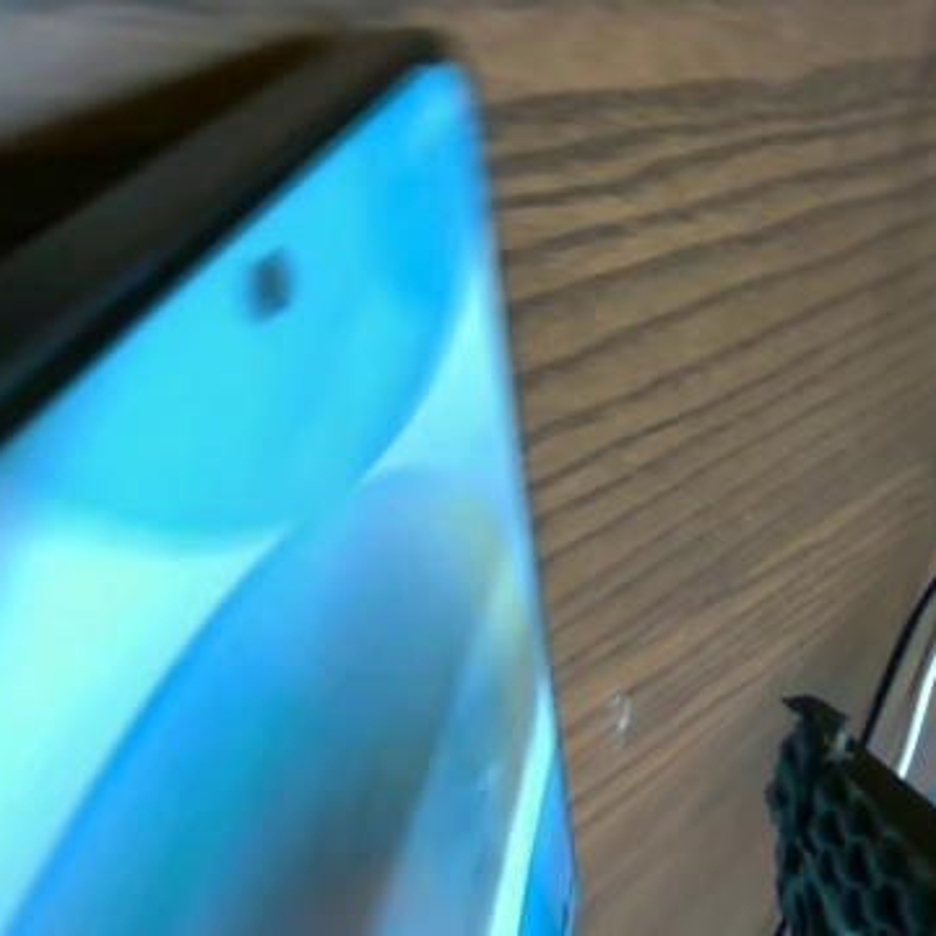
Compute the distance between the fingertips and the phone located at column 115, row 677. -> 4.9 cm
